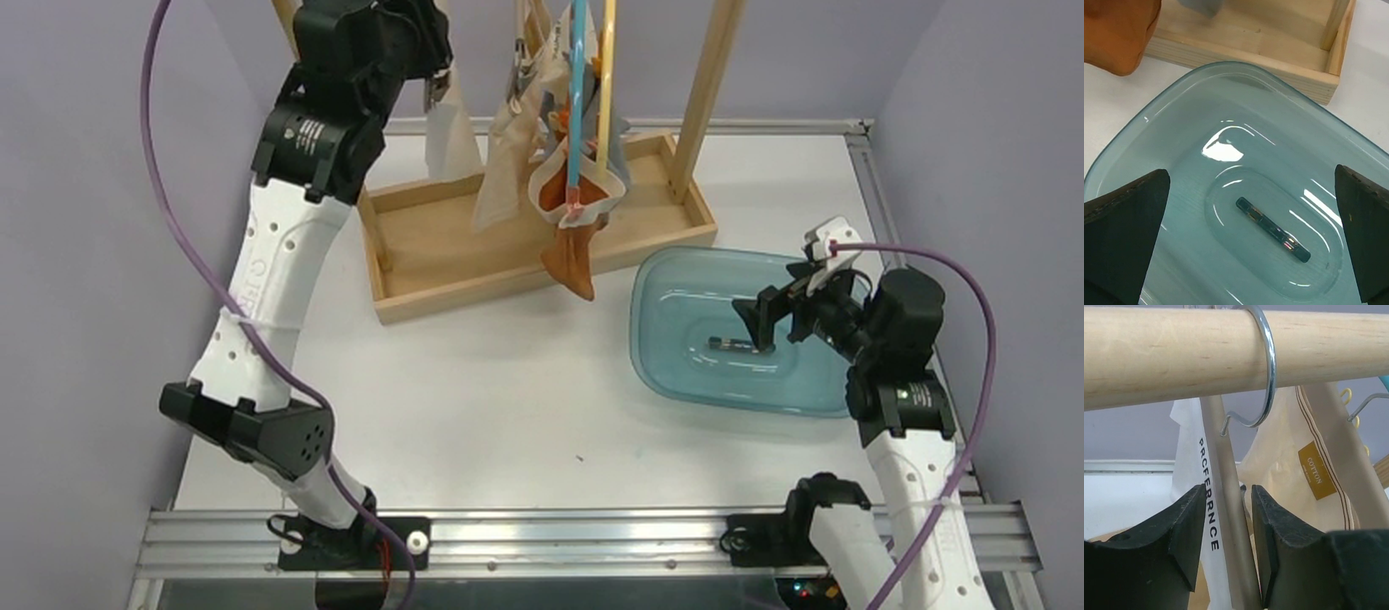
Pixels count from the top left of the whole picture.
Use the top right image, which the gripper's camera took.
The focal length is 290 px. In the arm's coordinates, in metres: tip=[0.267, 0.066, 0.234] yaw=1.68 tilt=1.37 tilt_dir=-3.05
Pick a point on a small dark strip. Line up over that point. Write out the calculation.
Small dark strip: at (1273, 230)
Where the gripper would land: (1244, 238)
Gap right in the image ≈ 0.032 m
Gap up in the image ≈ 0.007 m
Image right, in the arm's axes = (cos(yaw), sin(yaw)) = (cos(1.68), sin(1.68)) = (-0.109, 0.994)
Image up, in the arm's axes = (-sin(yaw), cos(yaw)) = (-0.994, -0.109)
Move = gap right × image right + gap up × image up = 0.032 × (-0.109, 0.994) + 0.007 × (-0.994, -0.109) = (-0.010, 0.031) m
Goal = tip + move = (0.267, 0.066) + (-0.010, 0.031) = (0.257, 0.097) m
Length of the move = √((-0.010)² + 0.031²) = 0.033 m
Lined up before moving (within 0.02 m)? 0.033 ≥ 0.02, so no
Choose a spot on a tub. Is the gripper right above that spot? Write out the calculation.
Tub: at (1245, 98)
Where the gripper would land: (1244, 238)
Gap right in the image ≈ -0.003 m
Gap up in the image ≈ 0.166 m
Image right, in the arm's axes = (cos(yaw), sin(yaw)) = (cos(1.68), sin(1.68)) = (-0.109, 0.994)
Image up, in the arm's axes = (-sin(yaw), cos(yaw)) = (-0.994, -0.109)
Move = gap right × image right + gap up × image up = -0.003 × (-0.109, 0.994) + 0.166 × (-0.994, -0.109) = (-0.165, -0.021) m
Goal = tip + move = (0.267, 0.066) + (-0.165, -0.021) = (0.102, 0.045) m
Length of the move = √((-0.165)² + (-0.021)²) = 0.166 m
Lined up (within 0.02 m)? 0.166 ≥ 0.02, so no
